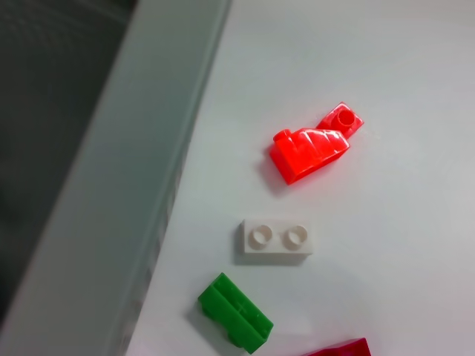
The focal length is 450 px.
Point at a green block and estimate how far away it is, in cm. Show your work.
Location: (234, 320)
Edge pixels: (223, 327), (250, 300)
Size in pixels = √((250 − 223)² + (327 − 300)²) = 38 px
Real size ≈ 1.6 cm
Depth = focal length × real size / size in pixels = 450 × 1.6 / 38 = 18.9 cm
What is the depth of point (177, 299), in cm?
19.9
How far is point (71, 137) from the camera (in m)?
0.210
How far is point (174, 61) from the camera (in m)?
0.055
